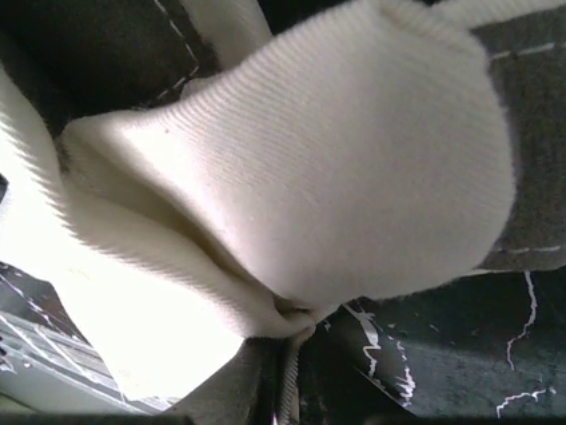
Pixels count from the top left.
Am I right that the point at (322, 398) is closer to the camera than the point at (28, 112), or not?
yes
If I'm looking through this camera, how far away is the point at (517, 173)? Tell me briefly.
Looking through the camera, the point at (517, 173) is about 7.3 centimetres away.
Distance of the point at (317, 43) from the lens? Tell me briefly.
The point at (317, 43) has a depth from the camera of 6.7 centimetres.
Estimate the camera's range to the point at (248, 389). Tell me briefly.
Along the camera's viewing axis, the point at (248, 389) is 8.5 centimetres out.
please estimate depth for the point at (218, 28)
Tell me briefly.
In this image, the depth of the point at (218, 28) is roughly 8.7 centimetres.
